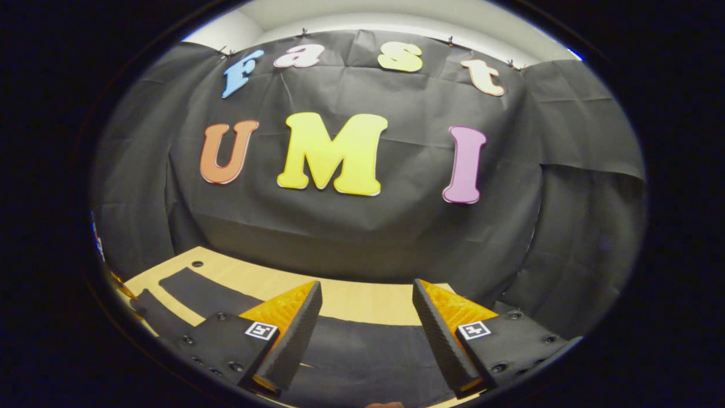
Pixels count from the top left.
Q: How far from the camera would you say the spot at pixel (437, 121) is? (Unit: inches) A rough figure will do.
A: It's roughly 23 inches from the lens.
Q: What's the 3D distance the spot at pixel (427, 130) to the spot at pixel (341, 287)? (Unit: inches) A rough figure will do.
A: Close to 27 inches.
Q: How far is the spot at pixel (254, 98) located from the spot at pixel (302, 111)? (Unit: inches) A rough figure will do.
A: 10 inches
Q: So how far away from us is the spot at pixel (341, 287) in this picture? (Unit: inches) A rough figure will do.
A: 23 inches, roughly.
